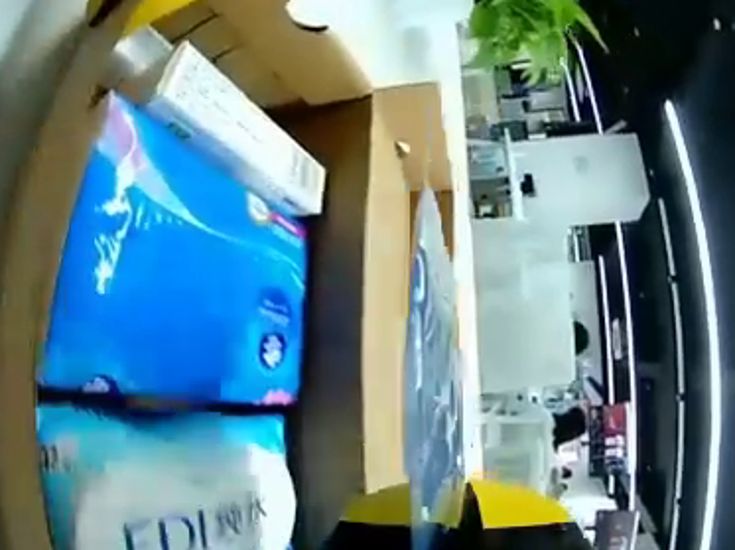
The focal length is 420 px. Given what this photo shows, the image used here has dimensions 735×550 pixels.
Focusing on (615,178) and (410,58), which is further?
(615,178)

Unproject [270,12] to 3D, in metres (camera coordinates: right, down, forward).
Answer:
(-0.054, -0.130, 0.175)

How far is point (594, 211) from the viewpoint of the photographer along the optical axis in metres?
4.326

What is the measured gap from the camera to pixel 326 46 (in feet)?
0.661

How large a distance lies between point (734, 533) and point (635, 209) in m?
3.714

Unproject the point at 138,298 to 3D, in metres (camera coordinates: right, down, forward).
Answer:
(-0.078, 0.007, 0.126)

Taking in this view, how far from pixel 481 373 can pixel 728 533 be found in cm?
344.8

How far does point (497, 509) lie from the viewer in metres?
0.081

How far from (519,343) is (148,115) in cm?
102.6

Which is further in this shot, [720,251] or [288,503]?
[720,251]

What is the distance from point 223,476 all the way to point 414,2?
70.0 cm

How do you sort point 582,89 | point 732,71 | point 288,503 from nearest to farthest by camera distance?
point 288,503, point 732,71, point 582,89

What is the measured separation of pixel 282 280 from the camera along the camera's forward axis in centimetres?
19.8

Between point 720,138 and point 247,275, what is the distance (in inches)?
150.68

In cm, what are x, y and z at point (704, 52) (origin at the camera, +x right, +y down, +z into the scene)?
(275.4, -200.8, 229.0)

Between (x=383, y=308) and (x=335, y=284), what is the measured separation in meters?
0.044

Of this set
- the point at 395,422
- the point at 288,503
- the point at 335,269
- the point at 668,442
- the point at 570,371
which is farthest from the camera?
the point at 668,442

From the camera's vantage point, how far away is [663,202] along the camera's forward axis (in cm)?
368.7

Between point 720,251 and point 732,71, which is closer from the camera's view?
point 732,71

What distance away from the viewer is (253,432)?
0.167 m

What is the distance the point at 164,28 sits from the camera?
17.4 cm

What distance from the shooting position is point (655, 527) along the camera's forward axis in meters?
3.454

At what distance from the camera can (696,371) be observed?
3031mm
